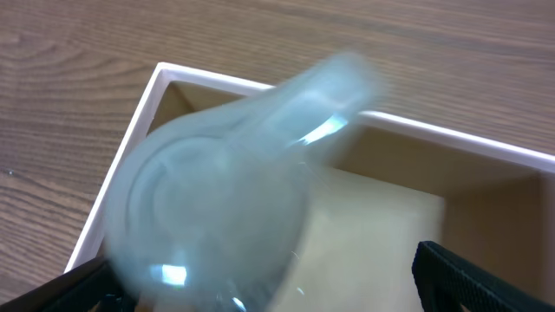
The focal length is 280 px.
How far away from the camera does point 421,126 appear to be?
0.120 m

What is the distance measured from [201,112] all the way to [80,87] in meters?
0.163

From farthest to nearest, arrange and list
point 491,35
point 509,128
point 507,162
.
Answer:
point 491,35 → point 509,128 → point 507,162

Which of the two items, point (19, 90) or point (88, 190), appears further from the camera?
point (19, 90)

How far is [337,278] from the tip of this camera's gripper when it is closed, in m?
0.122

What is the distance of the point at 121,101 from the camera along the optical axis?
0.796 feet

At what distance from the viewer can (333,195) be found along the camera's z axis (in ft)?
0.694

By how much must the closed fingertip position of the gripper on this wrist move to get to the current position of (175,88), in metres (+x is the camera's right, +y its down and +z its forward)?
(-0.049, -0.067, 0.043)

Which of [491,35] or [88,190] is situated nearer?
[88,190]

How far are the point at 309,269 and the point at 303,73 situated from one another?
0.516 ft

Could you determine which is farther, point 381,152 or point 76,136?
point 76,136

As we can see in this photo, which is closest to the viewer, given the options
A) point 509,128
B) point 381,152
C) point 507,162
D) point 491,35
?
point 507,162

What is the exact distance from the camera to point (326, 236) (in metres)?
0.204

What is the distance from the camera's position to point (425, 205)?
0.207 metres

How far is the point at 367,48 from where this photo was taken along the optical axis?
0.807 ft

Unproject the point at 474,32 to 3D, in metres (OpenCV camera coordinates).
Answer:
(0.175, -0.107, 0.245)

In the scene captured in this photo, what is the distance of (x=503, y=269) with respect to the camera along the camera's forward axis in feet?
0.438

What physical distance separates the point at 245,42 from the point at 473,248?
230mm

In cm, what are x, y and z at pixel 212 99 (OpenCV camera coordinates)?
(-3.2, -2.9, 14.6)

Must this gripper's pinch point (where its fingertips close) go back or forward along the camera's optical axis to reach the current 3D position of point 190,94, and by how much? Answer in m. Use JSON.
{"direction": "forward", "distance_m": 0.051}

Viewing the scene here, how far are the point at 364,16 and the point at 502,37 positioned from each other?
0.119m

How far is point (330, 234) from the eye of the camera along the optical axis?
8.04 inches

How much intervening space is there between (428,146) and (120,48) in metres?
0.267

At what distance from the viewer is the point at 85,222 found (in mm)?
216

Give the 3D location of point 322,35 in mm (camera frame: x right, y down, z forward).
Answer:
(42, -107, 252)

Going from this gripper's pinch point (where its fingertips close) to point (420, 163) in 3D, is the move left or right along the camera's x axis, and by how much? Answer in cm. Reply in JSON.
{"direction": "right", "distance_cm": 8.0}

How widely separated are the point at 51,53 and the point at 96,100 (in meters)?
0.072
